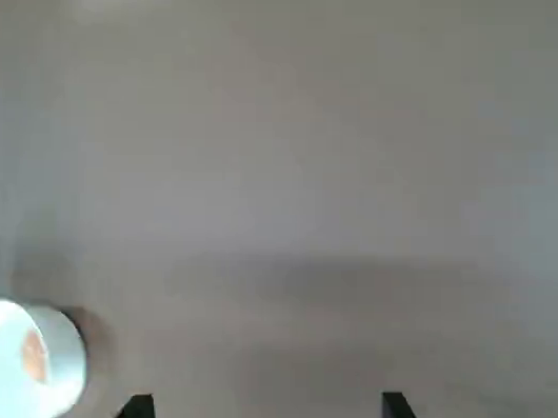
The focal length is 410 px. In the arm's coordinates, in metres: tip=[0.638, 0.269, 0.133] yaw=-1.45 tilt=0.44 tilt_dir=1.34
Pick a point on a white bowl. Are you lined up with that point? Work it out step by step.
White bowl: pixel (24, 357)
Spot straight below the gripper: (361, 340)
Error right in the image ≈ -0.332 m
Error up in the image ≈ -0.036 m
Image right, in the arm's axes = (cos(yaw), sin(yaw)) = (cos(-1.45), sin(-1.45)) = (0.121, -0.993)
Image up, in the arm's axes = (-sin(yaw), cos(yaw)) = (0.993, 0.121)
Move = error right · image right + error up · image up = -0.332 · (0.121, -0.993) + (-0.036) · (0.993, 0.121) = (-0.076, 0.325) m
New position = tip + move = (0.638, 0.269) + (-0.076, 0.325) = (0.562, 0.594) m
Distance to move = √((-0.076)² + 0.325²) = 0.334 m
Lined up (within 0.02 m)? 0.334 ≥ 0.02, so no
